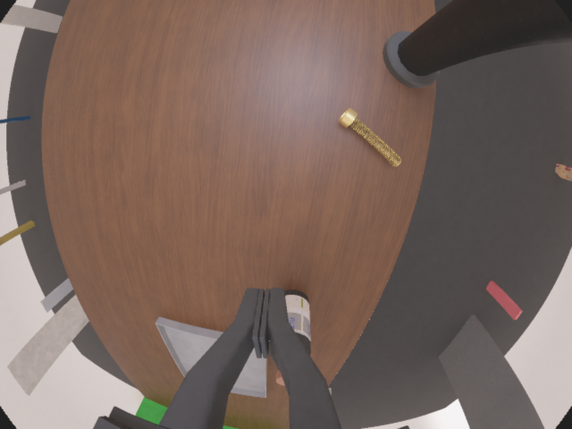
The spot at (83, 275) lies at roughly 412 mm from the camera.
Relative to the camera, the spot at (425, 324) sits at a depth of 1406 mm.
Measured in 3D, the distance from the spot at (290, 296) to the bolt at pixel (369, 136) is 273 mm.
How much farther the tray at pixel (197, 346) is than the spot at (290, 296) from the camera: 101 mm.
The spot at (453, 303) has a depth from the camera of 1323 mm.
